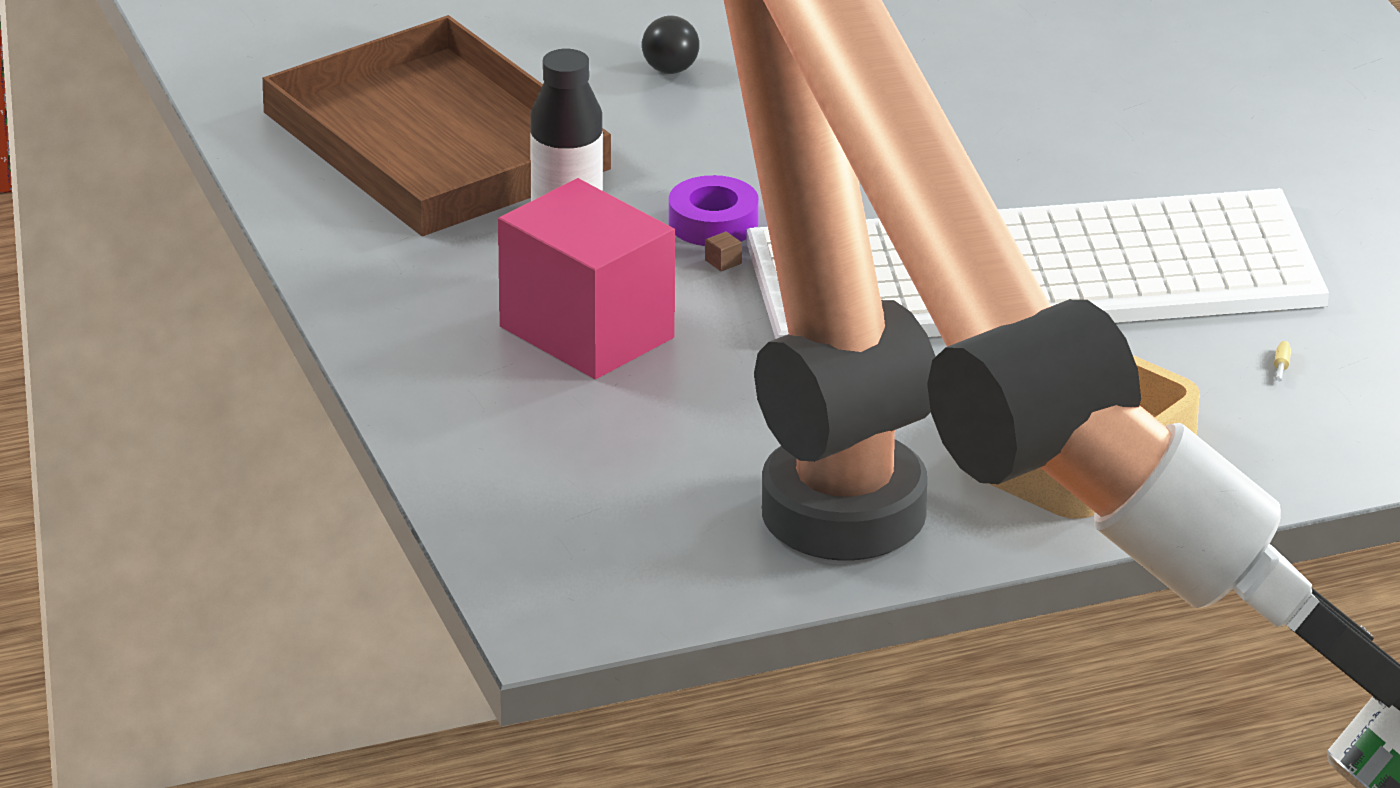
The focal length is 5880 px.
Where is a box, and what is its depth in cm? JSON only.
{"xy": [586, 278], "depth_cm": 367.1}
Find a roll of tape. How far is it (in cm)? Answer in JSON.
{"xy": [710, 197], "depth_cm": 387.5}
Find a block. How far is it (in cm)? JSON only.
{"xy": [723, 251], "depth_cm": 380.8}
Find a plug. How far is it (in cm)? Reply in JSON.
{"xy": [1282, 359], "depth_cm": 371.6}
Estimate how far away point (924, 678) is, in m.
5.022
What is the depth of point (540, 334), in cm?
372.9
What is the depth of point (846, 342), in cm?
348.9
